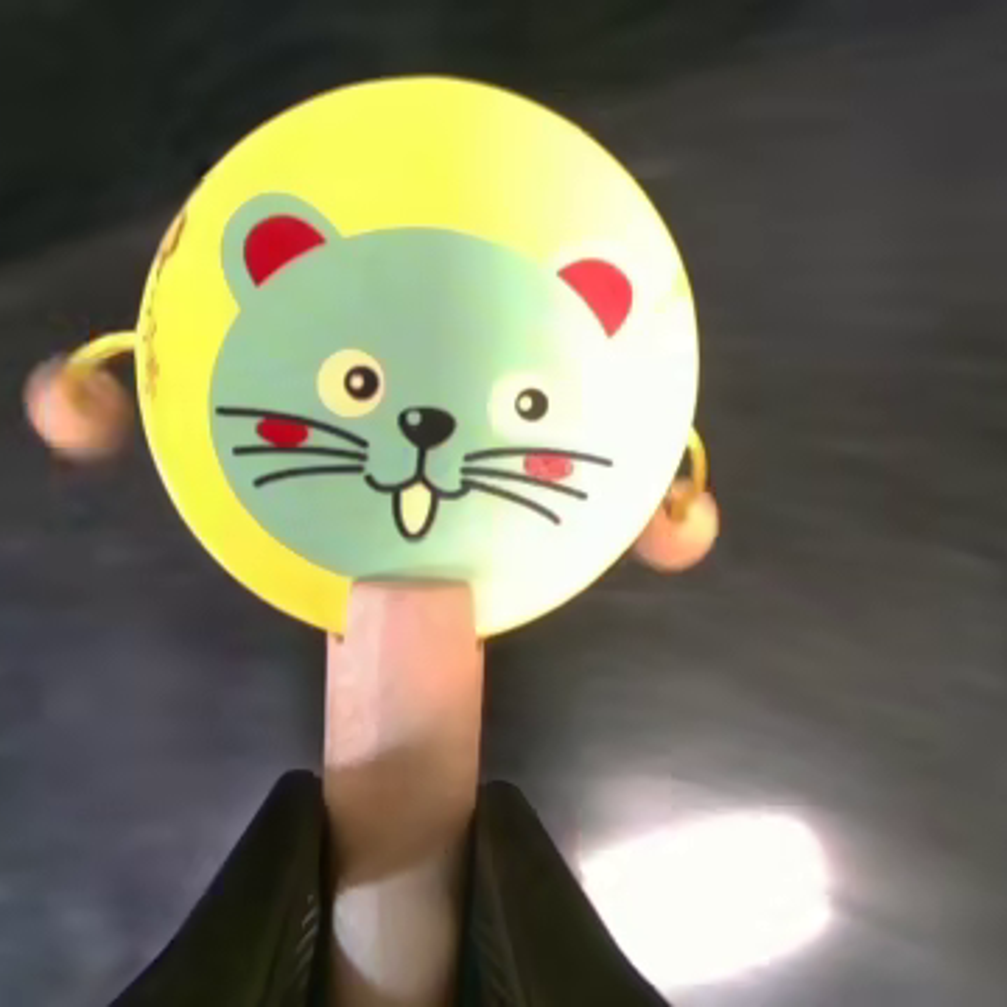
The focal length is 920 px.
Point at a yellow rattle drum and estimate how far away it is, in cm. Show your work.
Position in the image: (412, 339)
Opposite edges: (198, 185), (622, 550)
Span in the image = √((622 − 198)² + (550 − 185)²) = 559 px
Actual span ≈ 5.4 cm
Depth = focal length × actual span / span in the image = 920 × 5.4 / 559 = 8.9 cm
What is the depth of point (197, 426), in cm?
8.9
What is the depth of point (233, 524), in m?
0.090
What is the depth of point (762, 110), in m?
0.208
